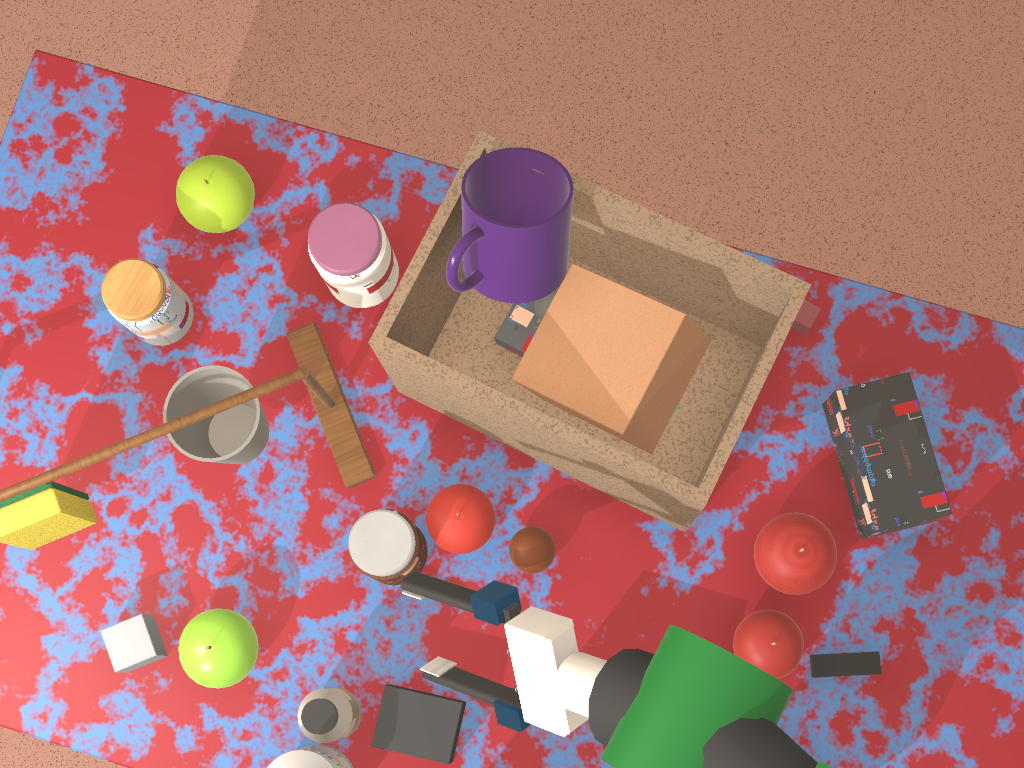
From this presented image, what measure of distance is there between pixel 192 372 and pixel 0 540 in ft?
0.718

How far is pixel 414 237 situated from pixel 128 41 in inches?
38.16

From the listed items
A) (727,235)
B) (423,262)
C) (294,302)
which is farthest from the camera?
(727,235)

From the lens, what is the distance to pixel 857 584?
1415mm

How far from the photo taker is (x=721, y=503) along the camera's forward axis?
1433 millimetres

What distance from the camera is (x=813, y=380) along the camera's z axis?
1451mm

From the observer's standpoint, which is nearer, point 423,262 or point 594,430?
point 423,262

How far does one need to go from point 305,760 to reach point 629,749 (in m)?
0.361

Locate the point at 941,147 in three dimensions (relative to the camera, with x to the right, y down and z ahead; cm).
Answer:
(60.8, -33.5, 218.4)

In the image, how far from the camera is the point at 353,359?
1.472 m

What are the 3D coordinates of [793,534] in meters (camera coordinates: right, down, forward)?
(0.248, 0.133, 1.360)

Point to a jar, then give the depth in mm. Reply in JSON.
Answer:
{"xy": [147, 301], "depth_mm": 1376}

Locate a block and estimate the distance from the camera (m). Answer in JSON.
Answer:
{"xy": [845, 664], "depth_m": 1.389}

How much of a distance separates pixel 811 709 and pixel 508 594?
1.203 feet

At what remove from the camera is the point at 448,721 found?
4.455 ft

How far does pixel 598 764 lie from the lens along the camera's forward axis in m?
1.393

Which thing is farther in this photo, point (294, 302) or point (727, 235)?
point (727, 235)

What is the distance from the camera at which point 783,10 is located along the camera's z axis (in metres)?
2.232

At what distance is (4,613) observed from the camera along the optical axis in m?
1.439
